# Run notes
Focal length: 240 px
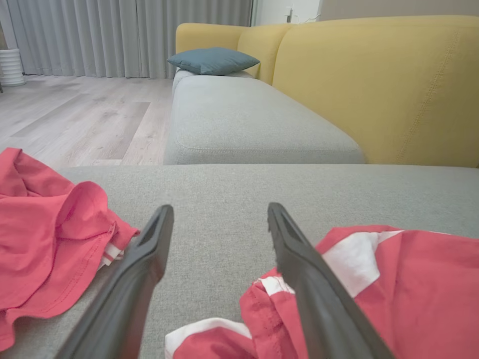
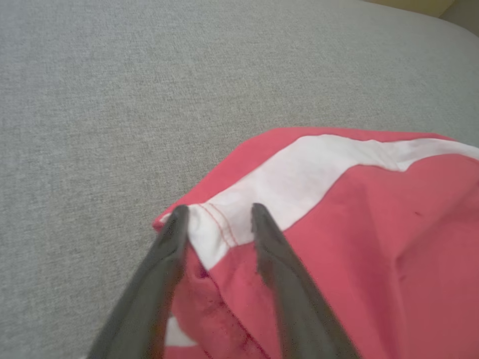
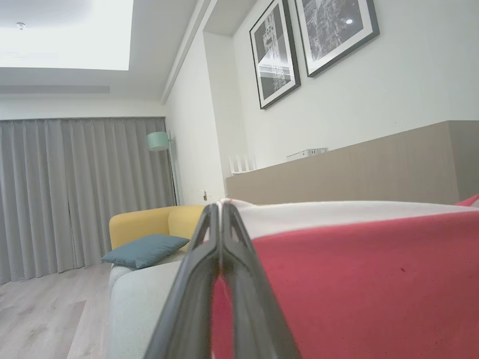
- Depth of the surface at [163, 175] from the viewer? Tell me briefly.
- 3.73 metres from the camera.
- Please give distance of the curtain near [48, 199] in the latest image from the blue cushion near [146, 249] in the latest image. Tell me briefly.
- Roughly 2.34 metres in a straight line.
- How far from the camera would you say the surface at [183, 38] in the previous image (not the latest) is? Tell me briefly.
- Somewhere near 0.20 metres.
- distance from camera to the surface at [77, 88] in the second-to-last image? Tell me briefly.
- Depth: 0.15 metres.
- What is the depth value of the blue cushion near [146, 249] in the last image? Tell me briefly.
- I'd say 1.61 metres.
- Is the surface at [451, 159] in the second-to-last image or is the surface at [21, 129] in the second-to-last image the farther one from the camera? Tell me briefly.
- The surface at [451, 159] in the second-to-last image sits farther back.
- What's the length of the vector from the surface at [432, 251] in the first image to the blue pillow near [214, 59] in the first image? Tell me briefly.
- Close to 1.62 metres.
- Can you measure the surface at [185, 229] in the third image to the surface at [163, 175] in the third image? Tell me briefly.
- Roughly 1.94 metres.
